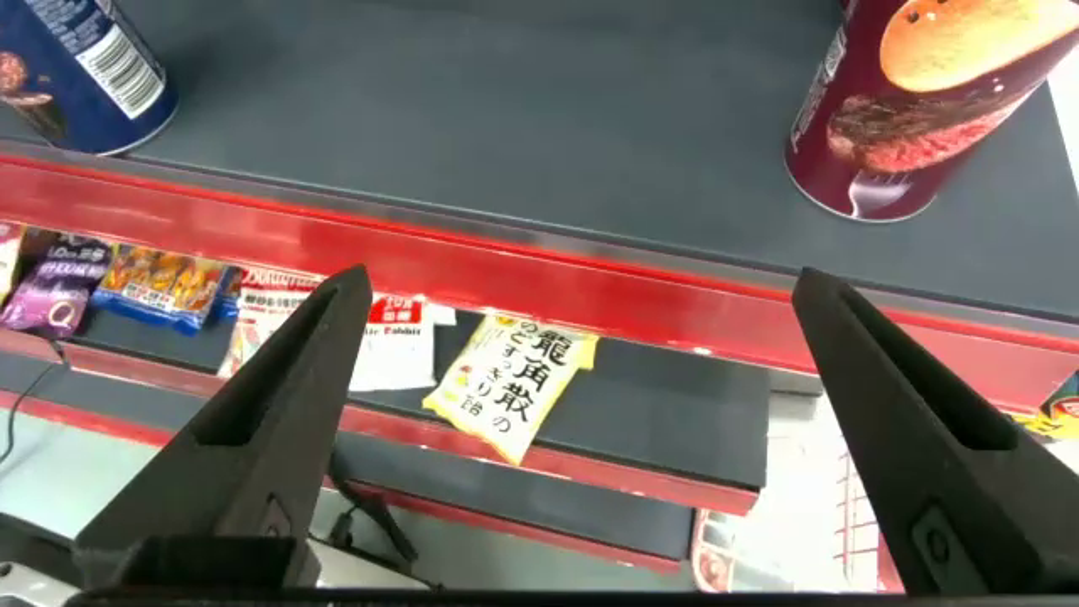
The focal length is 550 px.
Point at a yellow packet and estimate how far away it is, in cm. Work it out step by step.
Pixel: (513, 380)
Endpoints: (468, 340), (554, 404)
Apparent size = √((554 - 468)² + (404 - 340)²) = 107 px
Real size ≈ 12.4 cm
Distance from the camera = focal length · real size / apparent size = 550 · 12.4 / 107 = 63.7 cm
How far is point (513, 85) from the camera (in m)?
0.28
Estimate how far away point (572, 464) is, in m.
0.61
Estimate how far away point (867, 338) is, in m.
0.09
